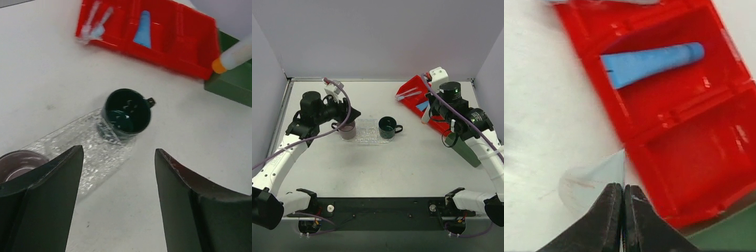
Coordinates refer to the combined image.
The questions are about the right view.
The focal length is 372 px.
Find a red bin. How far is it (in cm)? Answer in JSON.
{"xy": [706, 144], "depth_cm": 51.5}
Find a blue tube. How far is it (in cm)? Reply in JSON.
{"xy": [651, 64], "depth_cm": 47.1}
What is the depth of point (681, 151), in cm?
50.3
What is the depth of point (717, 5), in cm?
57.0
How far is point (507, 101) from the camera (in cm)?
45.7
